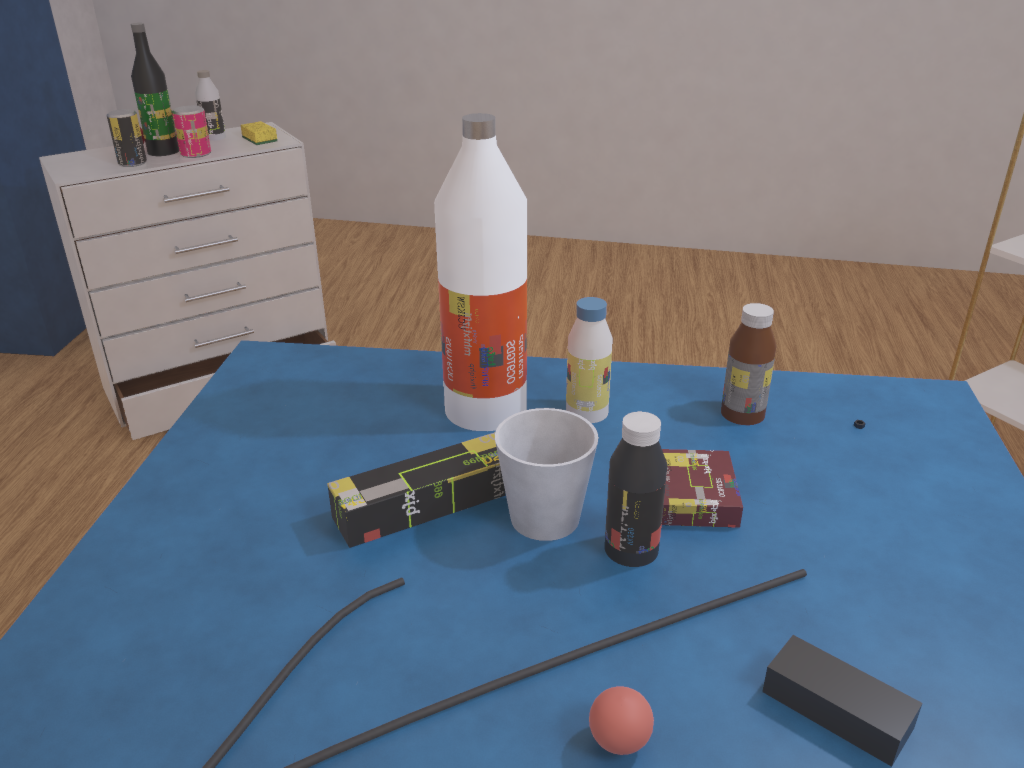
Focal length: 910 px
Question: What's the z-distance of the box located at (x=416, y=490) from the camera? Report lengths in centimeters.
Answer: 79.2 centimetres

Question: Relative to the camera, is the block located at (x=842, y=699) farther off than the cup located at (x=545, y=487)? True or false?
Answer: false

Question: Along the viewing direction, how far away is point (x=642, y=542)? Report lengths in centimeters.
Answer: 75.1 centimetres

